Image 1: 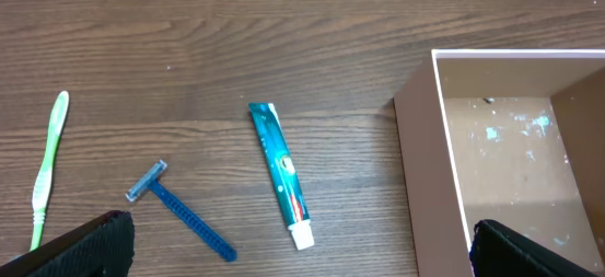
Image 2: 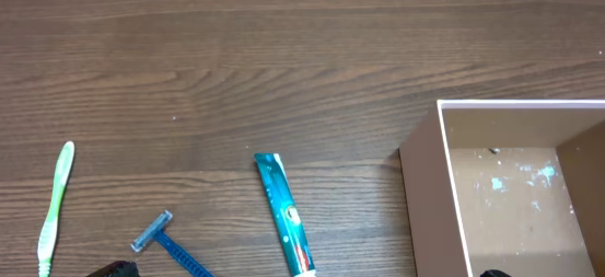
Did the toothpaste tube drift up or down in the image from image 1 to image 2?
down
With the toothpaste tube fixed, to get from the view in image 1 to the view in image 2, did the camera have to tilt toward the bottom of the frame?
no
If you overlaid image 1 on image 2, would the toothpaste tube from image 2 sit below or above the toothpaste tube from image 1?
below
